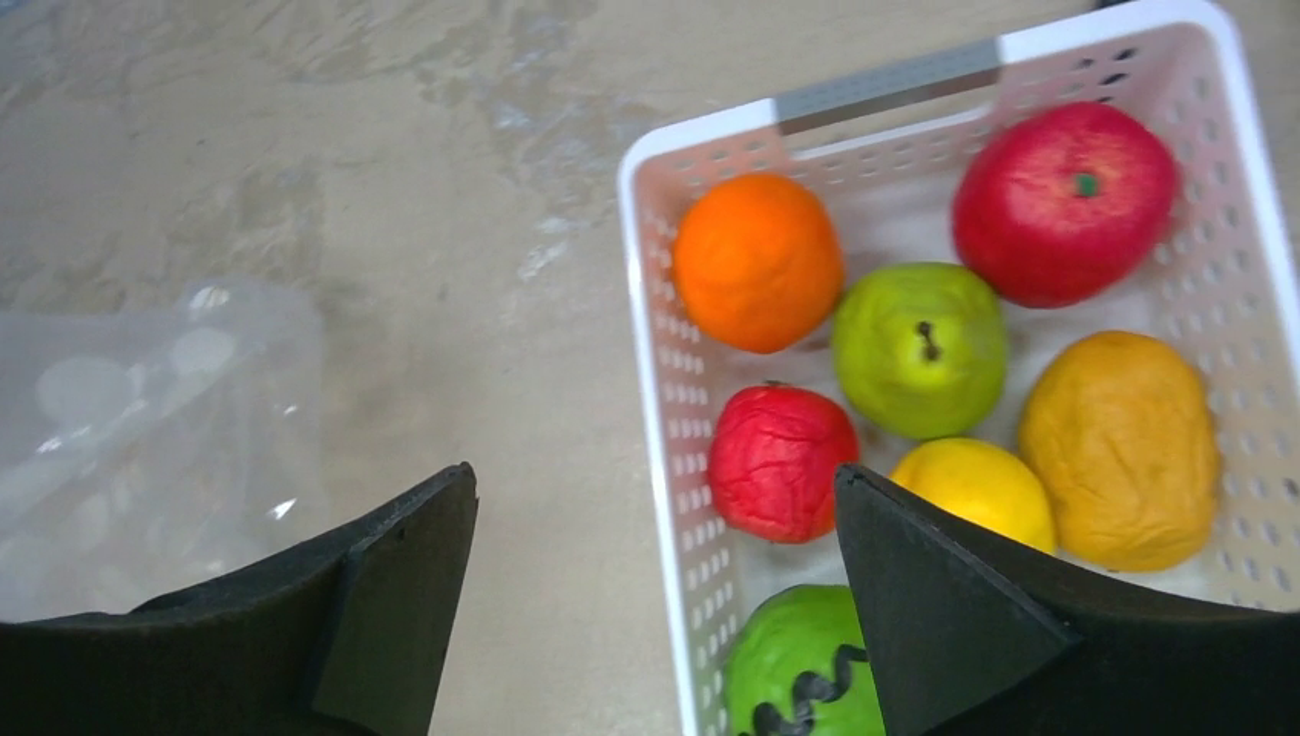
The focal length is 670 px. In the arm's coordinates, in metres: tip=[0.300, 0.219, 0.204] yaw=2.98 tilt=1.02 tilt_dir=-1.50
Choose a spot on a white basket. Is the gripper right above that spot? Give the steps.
White basket: at (650, 385)
Going straight down, the gripper lands at: (763, 493)
Offset right in the image ≈ -0.038 m
Offset up in the image ≈ 0.040 m
Image right, in the arm's axes = (cos(yaw), sin(yaw)) = (cos(2.98), sin(2.98)) = (-0.987, 0.161)
Image up, in the arm's axes = (-sin(yaw), cos(yaw)) = (-0.161, -0.987)
Move = offset right × image right + offset up × image up = -0.038 × (-0.987, 0.161) + 0.040 × (-0.161, -0.987) = (0.031, -0.046) m
Goal = tip + move = (0.300, 0.219) + (0.031, -0.046) = (0.331, 0.173) m
Distance to move = √(0.031² + (-0.046)²) = 0.055 m
Lined up (within 0.02 m)? 0.055 ≥ 0.02, so no
